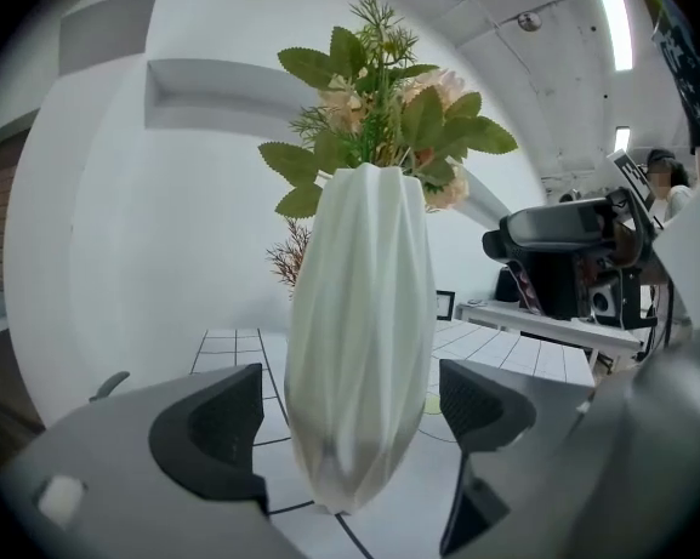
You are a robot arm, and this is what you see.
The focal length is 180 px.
<question>More than 10 cm between the camera and the point at (300,286)?</question>
<answer>no</answer>
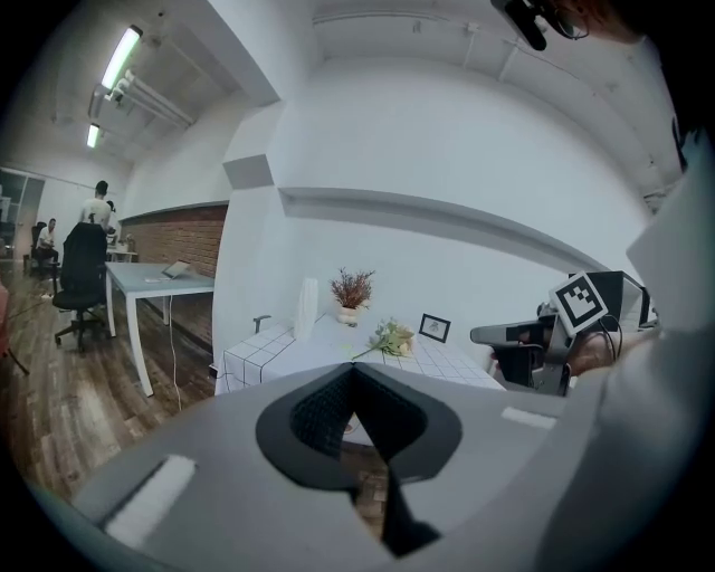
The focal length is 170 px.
<question>More than 100 cm between the camera and the point at (344,360)?</question>
<answer>no</answer>
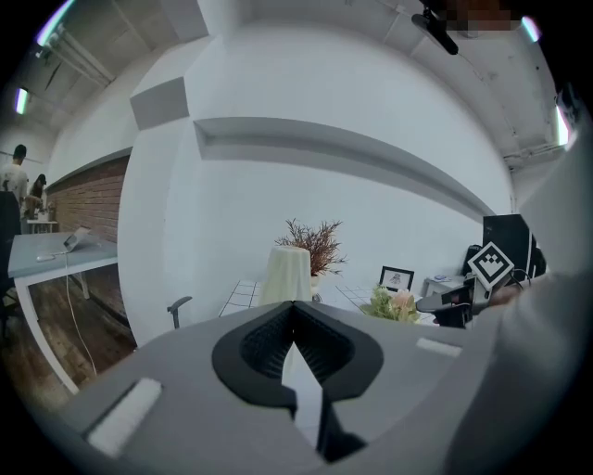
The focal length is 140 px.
<question>More than 100 cm between the camera and the point at (359,116)?</question>
<answer>no</answer>
